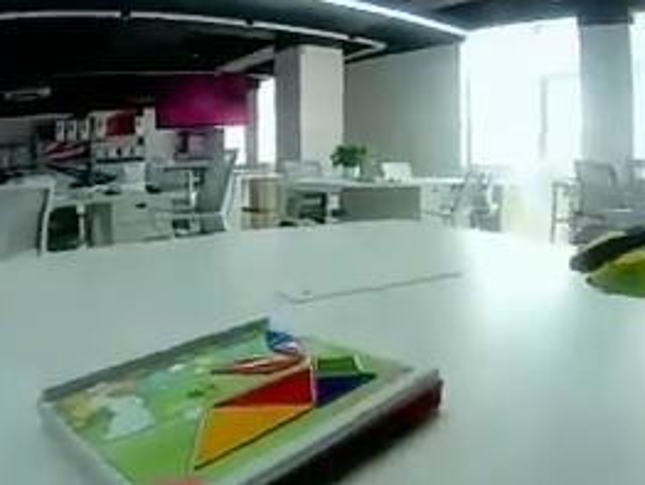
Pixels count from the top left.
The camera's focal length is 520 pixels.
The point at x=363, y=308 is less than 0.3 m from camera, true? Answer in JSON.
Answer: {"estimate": false}
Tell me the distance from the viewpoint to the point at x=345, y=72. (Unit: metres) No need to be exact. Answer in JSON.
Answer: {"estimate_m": 6.3}
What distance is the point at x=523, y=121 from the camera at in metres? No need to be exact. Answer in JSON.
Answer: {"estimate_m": 4.7}
